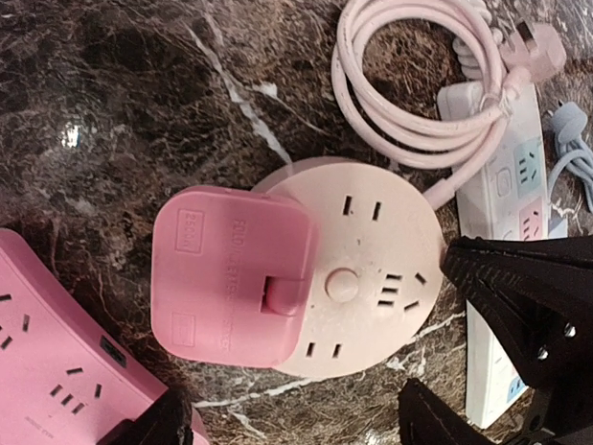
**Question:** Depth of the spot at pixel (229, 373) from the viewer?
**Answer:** 16.3 cm

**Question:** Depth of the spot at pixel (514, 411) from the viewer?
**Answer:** 32.4 cm

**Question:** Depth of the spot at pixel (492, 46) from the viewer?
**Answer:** 14.2 cm

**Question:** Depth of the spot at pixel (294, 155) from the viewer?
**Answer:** 15.4 cm

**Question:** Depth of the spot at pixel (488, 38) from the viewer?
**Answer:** 14.1 cm

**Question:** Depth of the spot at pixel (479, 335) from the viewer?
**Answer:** 21.1 cm

